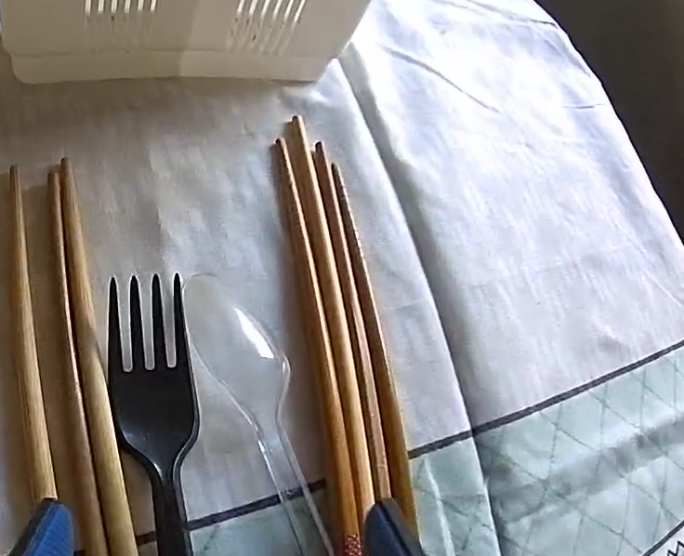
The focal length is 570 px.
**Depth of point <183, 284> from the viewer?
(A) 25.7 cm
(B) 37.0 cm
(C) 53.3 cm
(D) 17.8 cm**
D

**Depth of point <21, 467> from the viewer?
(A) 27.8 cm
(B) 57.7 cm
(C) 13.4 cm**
C

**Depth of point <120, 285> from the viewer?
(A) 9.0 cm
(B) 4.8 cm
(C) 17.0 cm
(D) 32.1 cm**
C

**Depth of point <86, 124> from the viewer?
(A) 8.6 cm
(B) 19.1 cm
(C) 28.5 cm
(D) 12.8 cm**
B

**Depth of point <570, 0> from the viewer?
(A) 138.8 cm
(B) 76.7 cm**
B

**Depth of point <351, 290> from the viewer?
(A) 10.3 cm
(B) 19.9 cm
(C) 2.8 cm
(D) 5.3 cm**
B

